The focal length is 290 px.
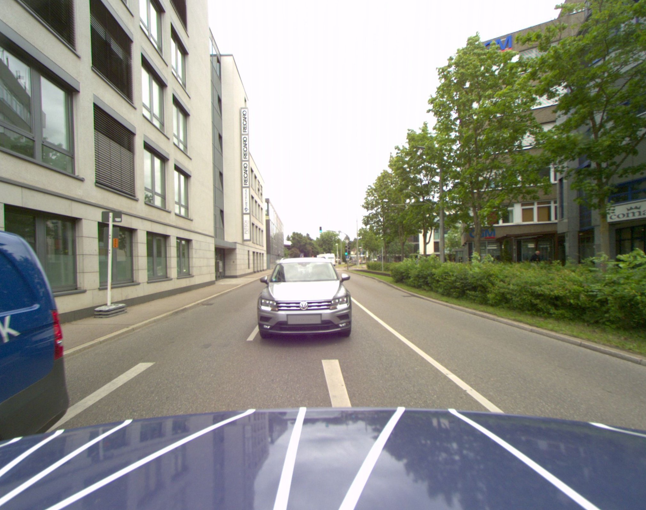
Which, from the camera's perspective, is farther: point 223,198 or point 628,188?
point 223,198

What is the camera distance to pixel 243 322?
811cm

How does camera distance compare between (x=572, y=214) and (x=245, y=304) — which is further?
(x=572, y=214)

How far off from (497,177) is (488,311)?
13.9 m

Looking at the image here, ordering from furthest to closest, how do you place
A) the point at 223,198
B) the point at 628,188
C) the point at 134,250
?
1. the point at 223,198
2. the point at 628,188
3. the point at 134,250

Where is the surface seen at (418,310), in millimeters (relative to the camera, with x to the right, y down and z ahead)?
(3189, 1881, 10098)

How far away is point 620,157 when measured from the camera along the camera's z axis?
1242 centimetres

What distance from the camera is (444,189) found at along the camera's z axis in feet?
77.1

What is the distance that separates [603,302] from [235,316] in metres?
8.65

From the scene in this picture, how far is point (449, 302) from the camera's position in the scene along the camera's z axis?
35.5 ft

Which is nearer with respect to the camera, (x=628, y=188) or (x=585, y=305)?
(x=585, y=305)

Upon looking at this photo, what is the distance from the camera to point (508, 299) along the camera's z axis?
835cm

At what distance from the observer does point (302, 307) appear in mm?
5097

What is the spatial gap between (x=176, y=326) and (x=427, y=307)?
27.4 feet

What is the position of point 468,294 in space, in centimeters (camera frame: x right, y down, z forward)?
(511, 141, 1065)

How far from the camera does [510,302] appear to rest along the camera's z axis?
7.74 m

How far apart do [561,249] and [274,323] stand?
3021 centimetres

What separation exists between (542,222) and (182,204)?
94.5ft

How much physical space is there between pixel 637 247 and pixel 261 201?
3727 centimetres

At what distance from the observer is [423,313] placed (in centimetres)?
955

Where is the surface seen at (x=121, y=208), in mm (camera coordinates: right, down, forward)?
(-6848, -1572, 9446)

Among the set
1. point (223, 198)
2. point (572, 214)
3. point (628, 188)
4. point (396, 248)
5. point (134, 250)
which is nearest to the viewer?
point (134, 250)

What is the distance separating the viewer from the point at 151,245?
38.2 feet
